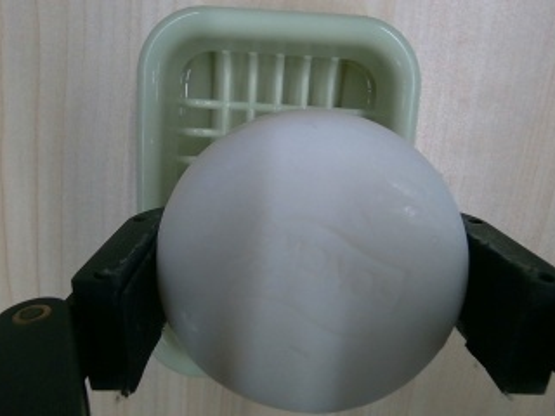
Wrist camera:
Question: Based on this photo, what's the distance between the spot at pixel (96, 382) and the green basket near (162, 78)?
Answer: 8.4 cm

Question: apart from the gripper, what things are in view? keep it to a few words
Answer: a smooth round white object and a pale green slatted dish

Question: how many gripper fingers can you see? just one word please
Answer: two

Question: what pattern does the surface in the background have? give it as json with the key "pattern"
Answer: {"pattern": "wood grain"}

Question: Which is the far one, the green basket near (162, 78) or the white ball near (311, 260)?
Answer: the green basket

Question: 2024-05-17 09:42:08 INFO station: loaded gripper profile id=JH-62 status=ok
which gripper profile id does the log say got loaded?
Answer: JH-62

